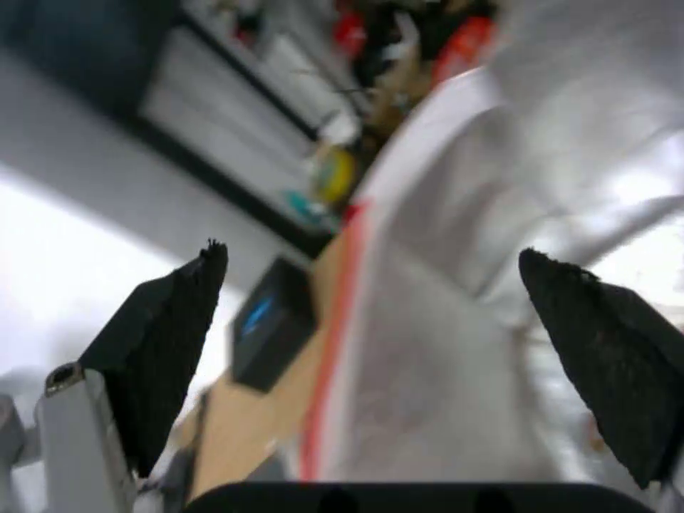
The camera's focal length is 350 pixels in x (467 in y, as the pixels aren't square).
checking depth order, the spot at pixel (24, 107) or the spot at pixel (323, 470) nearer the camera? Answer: The spot at pixel (323, 470)
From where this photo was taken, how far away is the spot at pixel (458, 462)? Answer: 10.7 inches
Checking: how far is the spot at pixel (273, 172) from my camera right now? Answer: 45.8 inches
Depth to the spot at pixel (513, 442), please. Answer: 13.0 inches
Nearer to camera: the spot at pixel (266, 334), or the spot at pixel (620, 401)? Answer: The spot at pixel (620, 401)
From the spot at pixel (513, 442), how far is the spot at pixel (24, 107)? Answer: 34.8 inches
